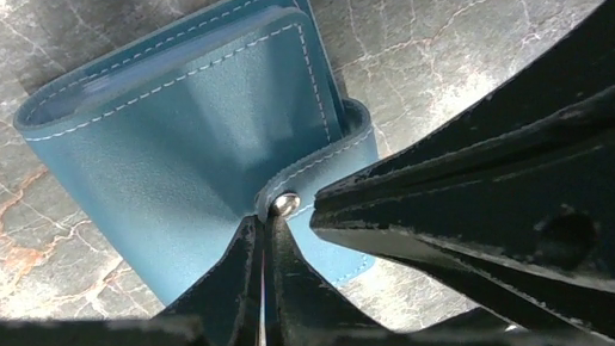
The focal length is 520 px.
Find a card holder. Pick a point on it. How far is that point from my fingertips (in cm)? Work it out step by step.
Where the fingertips would meet: pixel (264, 229), depth ≈ 14.9 cm
Card holder: pixel (201, 124), depth ≈ 12.6 cm
Forward = object depth − fingertip depth = 12.6 − 14.9 = -2.3 cm
Right of the fingertips ≈ -1.5 cm
Down from the fingertips ≈ -2.8 cm
Distance = √(forward² + right² + down²) = √((-2.3)² + (-1.5)² + (-2.8)²) = 3.9 cm
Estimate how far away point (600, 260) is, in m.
0.061
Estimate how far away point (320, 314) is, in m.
0.081
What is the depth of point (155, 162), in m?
0.128
